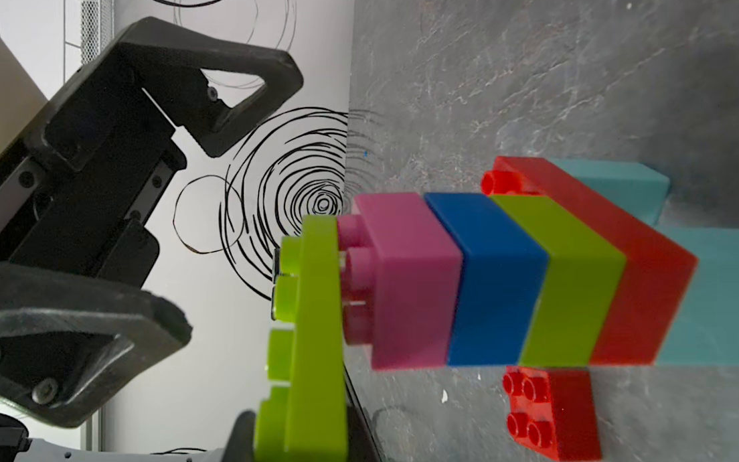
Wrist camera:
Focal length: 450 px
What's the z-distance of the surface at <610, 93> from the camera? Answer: about 19.6 cm
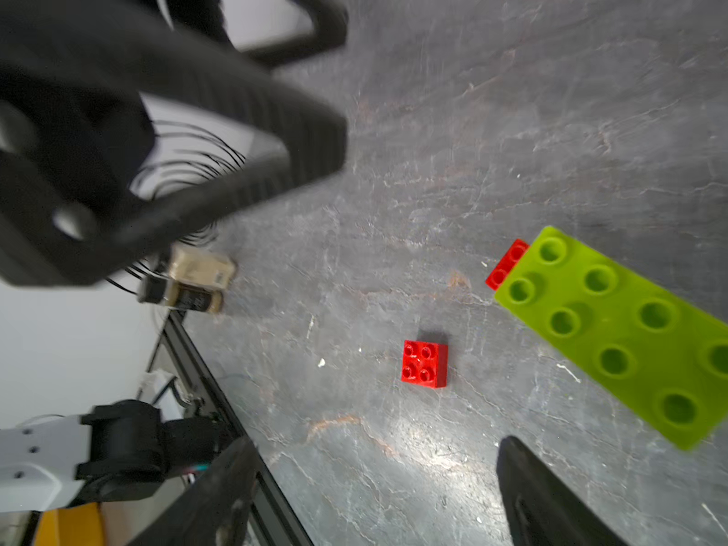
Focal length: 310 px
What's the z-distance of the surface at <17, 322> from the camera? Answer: about 50.5 cm
